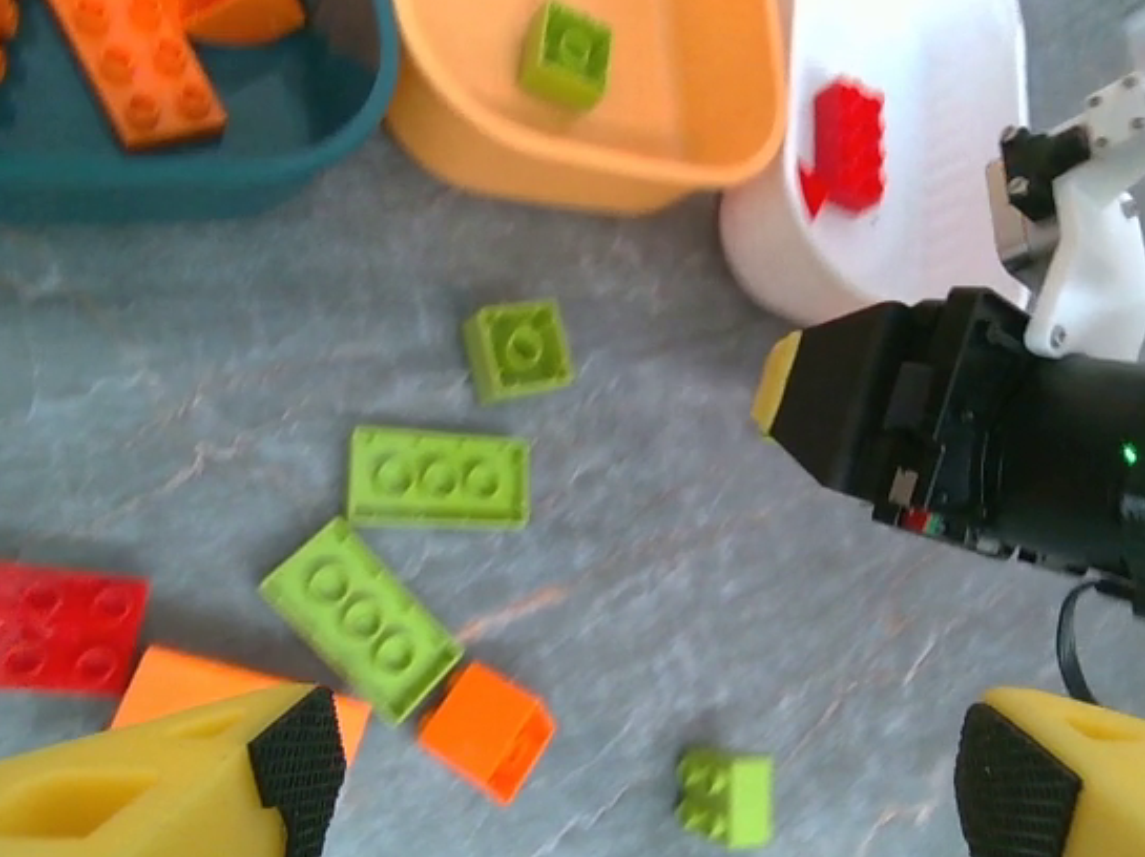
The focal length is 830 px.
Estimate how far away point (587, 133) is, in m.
0.36
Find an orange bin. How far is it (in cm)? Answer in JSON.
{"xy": [688, 116], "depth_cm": 37.8}
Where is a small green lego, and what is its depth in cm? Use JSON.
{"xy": [568, 47], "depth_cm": 34.1}
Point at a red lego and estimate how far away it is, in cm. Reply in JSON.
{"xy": [53, 629], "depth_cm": 21.9}
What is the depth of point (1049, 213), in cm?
23.7
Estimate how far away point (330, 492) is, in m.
0.28
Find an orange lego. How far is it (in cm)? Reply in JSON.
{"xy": [141, 68], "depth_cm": 26.0}
